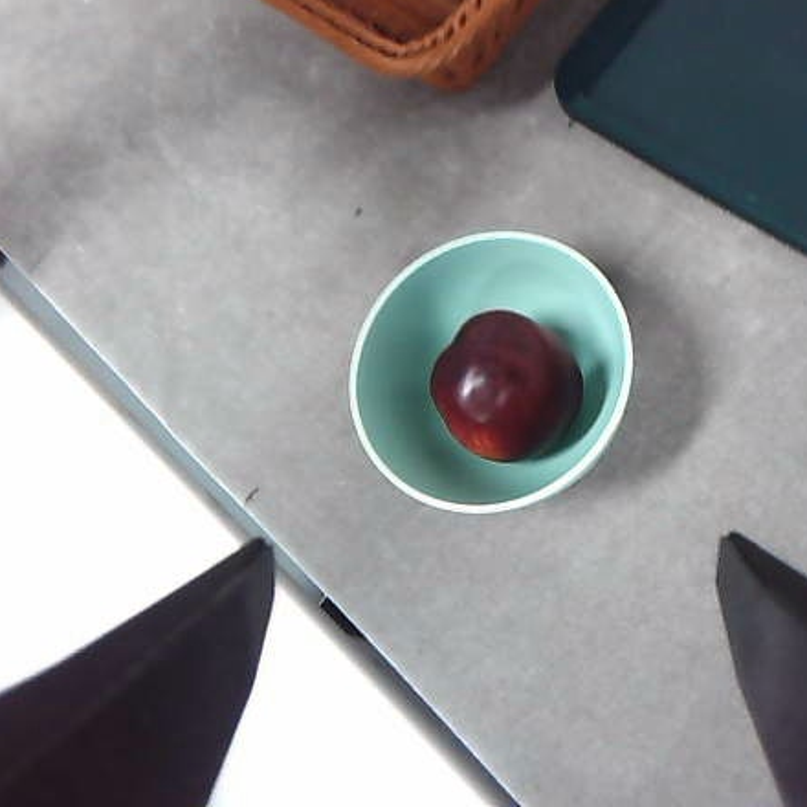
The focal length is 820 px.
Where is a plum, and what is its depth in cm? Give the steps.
Location: (503, 382)
Edge pixels: (460, 329), (549, 443)
Size in pixels = sqrt((549 - 460)^2 + (443 - 329)^2) = 145 px
True size: about 6.0 cm
Distance = focal length * true size / size in pixels = 820 * 6.0 / 145 = 33.9 cm
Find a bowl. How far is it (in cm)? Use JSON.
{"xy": [387, 424], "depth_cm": 35.1}
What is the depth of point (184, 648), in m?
0.093
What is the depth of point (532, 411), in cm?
32.8
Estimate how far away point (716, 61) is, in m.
0.409
